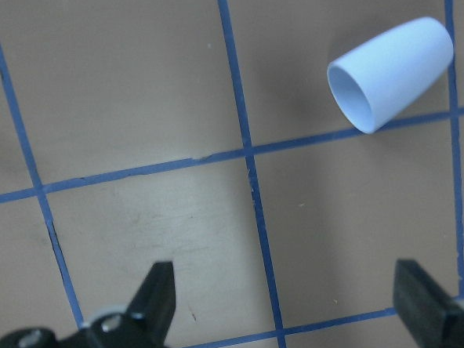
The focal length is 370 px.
the cup height off gripper centerline, wrist view: up 9 cm
the cup horizontal offset from tool tip: right 10 cm
fingertips to the cup along approach axis: 20 cm
